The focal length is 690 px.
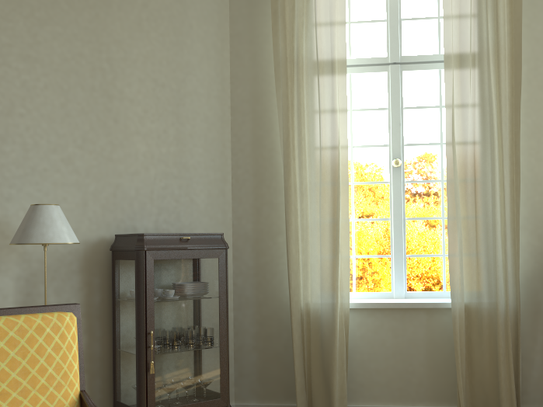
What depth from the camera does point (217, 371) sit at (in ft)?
14.8

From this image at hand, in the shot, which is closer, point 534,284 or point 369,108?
point 534,284

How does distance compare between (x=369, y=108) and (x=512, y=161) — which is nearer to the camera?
(x=512, y=161)

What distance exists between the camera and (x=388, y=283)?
5.33 metres

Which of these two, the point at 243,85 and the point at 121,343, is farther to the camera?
the point at 243,85

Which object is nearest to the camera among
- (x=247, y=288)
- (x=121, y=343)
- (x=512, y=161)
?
(x=121, y=343)

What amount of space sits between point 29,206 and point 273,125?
196 centimetres

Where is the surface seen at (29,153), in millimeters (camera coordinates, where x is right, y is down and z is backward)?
(-1521, -314, -4447)

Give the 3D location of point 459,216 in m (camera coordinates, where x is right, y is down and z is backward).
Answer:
(1.33, 0.09, -4.80)

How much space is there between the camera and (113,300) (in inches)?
180

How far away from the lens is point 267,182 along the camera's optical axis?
523 cm

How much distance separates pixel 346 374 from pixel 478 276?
46.1 inches

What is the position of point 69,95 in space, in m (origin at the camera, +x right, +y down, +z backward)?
(-1.32, -0.70, -4.61)

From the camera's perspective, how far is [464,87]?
15.8 feet

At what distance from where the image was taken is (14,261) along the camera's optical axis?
435cm

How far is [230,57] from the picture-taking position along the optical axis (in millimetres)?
5336

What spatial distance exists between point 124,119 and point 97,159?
0.35 meters

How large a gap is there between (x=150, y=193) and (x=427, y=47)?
7.93ft

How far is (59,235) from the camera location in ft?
12.8

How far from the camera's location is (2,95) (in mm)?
4377

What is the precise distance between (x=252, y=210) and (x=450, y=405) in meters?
2.04

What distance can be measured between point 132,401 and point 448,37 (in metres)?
3.26

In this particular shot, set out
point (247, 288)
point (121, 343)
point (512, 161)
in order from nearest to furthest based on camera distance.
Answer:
point (121, 343)
point (512, 161)
point (247, 288)
